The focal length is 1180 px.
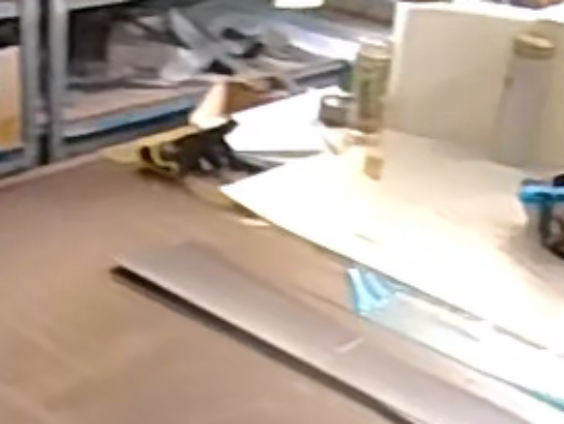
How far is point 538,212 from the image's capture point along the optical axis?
5.195 ft

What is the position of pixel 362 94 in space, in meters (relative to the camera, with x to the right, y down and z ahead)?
(0.132, -0.191, 1.925)

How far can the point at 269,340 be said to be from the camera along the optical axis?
4.257ft

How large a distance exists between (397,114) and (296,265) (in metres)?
0.55

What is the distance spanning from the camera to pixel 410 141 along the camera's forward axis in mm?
1924

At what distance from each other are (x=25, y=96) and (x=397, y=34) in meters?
0.91

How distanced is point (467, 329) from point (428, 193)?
1.310 ft

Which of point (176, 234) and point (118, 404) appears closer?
point (118, 404)

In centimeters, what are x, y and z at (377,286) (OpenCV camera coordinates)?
(11.8, 9.2, 144.7)

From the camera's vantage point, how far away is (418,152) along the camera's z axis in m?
1.90

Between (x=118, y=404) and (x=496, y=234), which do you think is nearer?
(x=118, y=404)

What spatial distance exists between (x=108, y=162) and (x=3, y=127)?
0.81m

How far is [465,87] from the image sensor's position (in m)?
1.91

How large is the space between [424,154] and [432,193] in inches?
6.33

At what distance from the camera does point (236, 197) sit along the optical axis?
1.67 meters

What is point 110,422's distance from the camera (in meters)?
1.17

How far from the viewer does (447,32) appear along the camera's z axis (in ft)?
6.21

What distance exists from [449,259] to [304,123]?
45.8cm

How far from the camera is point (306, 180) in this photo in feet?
5.74

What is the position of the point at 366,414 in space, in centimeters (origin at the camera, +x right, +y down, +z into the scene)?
(8.6, 20.5, 118.1)
